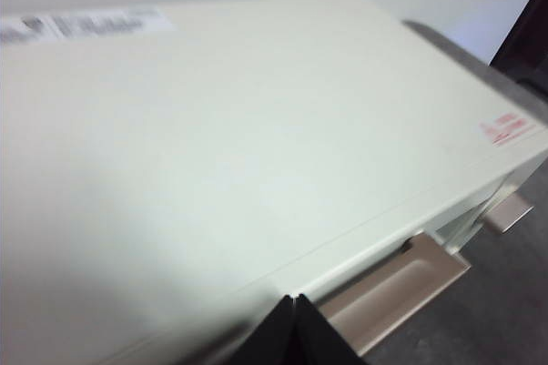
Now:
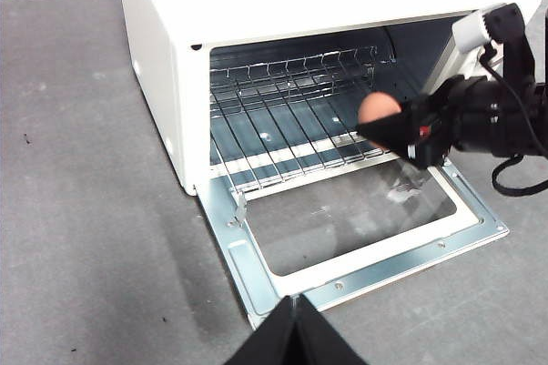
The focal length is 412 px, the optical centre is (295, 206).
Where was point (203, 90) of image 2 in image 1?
out of view
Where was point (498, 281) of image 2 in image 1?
out of view
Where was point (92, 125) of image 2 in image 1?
out of view
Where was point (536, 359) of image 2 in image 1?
out of view
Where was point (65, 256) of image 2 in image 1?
out of view
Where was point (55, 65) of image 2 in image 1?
out of view
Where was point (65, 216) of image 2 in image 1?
out of view
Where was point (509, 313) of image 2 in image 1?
out of view
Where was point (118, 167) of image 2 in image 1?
out of view
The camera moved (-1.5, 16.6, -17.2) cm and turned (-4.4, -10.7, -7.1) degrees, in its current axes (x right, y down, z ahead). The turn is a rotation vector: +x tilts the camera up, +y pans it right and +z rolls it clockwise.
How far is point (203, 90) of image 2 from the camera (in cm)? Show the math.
In image 1: out of view, so can't triangulate
Estimated depth: about 31.1 cm
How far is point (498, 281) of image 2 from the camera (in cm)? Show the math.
In image 1: out of view, so can't triangulate
Estimated depth: about 45.4 cm
